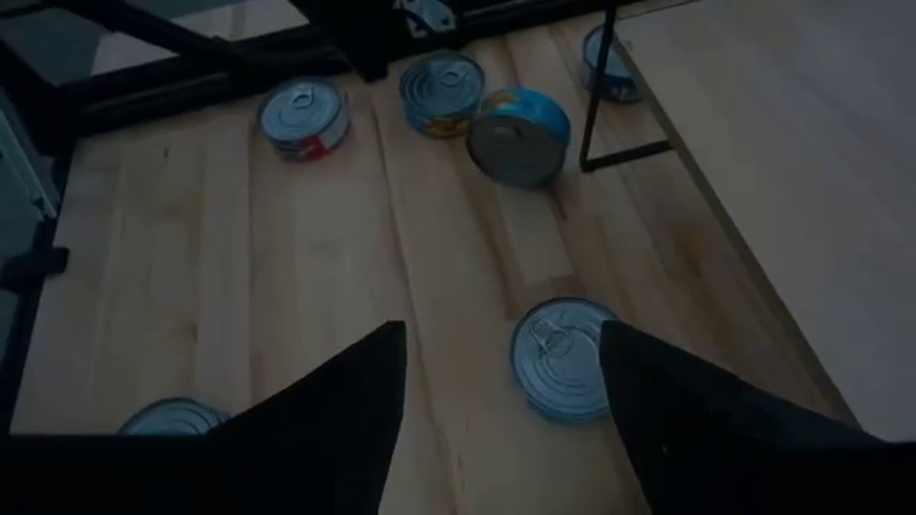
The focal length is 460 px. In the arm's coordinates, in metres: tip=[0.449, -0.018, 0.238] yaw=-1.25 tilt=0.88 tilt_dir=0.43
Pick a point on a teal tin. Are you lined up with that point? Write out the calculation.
Teal tin: pixel (518, 136)
Where the gripper would land if lowered straight down: (521, 459)
Gap right in the picture ≈ 0.014 m
Gap up in the picture ≈ 0.240 m
Picture right, in the arm's axes = (cos(yaw), sin(yaw)) = (cos(-1.25), sin(-1.25)) = (0.315, -0.949)
Picture up, in the arm's axes = (-sin(yaw), cos(yaw)) = (0.949, 0.315)
Move = gap right × picture right + gap up × picture up = 0.014 × (0.315, -0.949) + 0.240 × (0.949, 0.315) = (0.232, 0.062) m
New position = tip + move = (0.449, -0.018) + (0.232, 0.062) = (0.681, 0.044) m
Length of the move = √(0.232² + 0.062²) = 0.240 m
Lined up (within 0.02 m)? 0.240 ≥ 0.02, so no
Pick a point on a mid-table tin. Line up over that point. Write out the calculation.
Mid-table tin: pixel (564, 356)
Where the gripper would land if lowered straight down: (521, 459)
Gap right in the picture ≈ 0.034 m
Gap up in the picture ≈ 0.062 m
Picture right, in the arm's axes = (cos(yaw), sin(yaw)) = (cos(-1.25), sin(-1.25)) = (0.315, -0.949)
Picture up, in the arm's axes = (-sin(yaw), cos(yaw)) = (0.949, 0.315)
Move = gap right × picture right + gap up × picture up = 0.034 × (0.315, -0.949) + 0.062 × (0.949, 0.315) = (0.070, -0.013) m
New position = tip + move = (0.449, -0.018) + (0.070, -0.013) = (0.519, -0.031) m
Length of the move = √(0.070² + (-0.013)²) = 0.071 m
Lined up before moving (within 0.02 m)? 0.071 ≥ 0.02, so no
